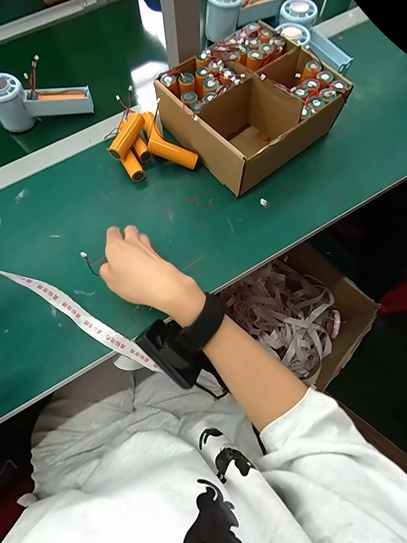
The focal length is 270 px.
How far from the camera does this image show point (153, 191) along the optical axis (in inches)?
15.26

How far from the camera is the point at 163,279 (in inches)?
9.79

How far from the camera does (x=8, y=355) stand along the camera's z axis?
312 mm

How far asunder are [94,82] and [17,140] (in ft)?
1.21

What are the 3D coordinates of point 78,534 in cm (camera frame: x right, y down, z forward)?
(-9.1, 19.2, 19.2)

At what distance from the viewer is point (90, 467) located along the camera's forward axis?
1.169 ft

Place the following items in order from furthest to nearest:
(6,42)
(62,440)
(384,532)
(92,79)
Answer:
(92,79), (6,42), (62,440), (384,532)

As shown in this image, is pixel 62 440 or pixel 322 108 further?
pixel 62 440

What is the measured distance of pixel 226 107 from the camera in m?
0.35

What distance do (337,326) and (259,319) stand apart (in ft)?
0.75

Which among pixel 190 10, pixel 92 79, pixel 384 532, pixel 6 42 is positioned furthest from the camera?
pixel 92 79

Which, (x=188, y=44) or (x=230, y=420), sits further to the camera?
(x=230, y=420)

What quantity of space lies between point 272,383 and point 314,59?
419 millimetres

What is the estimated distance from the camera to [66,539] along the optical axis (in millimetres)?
190

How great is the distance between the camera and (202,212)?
1.217 ft

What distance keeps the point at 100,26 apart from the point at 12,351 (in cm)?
69.3

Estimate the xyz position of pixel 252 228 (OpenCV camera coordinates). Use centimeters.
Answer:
(6.6, -5.8, 36.4)

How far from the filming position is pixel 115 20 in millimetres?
581

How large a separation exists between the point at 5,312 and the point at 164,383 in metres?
0.27

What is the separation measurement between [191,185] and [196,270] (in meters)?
0.13

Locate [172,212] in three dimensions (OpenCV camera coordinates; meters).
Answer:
(-0.044, -0.083, 0.373)

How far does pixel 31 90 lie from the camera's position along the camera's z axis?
0.40m
